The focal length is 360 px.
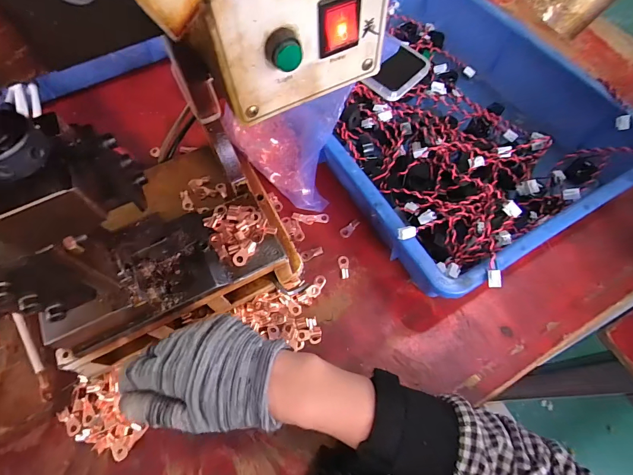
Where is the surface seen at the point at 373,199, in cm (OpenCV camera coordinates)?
(5.3, -3.5, 32.8)

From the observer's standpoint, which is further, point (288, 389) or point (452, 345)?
point (452, 345)

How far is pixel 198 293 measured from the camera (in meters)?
0.300

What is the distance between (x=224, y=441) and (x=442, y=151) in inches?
13.97

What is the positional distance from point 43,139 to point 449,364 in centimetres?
34.0

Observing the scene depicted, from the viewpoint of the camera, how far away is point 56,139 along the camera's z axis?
0.172 meters

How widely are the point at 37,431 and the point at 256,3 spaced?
1.289 ft

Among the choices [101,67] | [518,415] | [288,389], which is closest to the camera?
[288,389]

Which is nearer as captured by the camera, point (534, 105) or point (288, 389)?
point (288, 389)

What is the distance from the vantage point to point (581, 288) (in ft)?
1.144

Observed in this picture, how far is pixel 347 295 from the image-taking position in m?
0.368

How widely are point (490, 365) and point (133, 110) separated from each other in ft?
1.767

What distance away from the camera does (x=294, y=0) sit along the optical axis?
0.171 metres

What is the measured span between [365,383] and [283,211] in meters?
0.214

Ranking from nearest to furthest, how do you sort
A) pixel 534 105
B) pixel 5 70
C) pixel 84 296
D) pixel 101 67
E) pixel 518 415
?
pixel 5 70
pixel 84 296
pixel 534 105
pixel 101 67
pixel 518 415

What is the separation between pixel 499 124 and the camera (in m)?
0.427

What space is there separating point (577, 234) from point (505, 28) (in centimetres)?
26.2

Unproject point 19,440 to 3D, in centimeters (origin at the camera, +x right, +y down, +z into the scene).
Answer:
(-26.4, 18.1, 31.7)

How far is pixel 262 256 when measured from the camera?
0.324m

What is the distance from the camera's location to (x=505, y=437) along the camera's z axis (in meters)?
0.261

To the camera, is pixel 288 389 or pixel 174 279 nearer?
pixel 288 389

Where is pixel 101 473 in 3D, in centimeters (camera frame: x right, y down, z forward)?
(-18.5, 20.3, 30.6)

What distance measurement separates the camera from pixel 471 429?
0.259m
